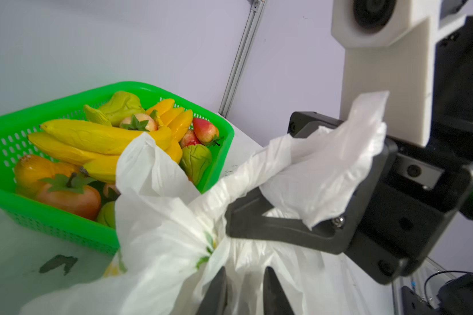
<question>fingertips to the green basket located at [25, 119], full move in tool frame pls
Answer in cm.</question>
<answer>Left: 27.9 centimeters, up: 3.0 centimeters, forward: 18.8 centimeters.</answer>
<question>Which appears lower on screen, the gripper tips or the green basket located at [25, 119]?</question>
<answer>The gripper tips.</answer>
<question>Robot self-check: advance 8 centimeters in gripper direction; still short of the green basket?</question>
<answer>Yep.</answer>
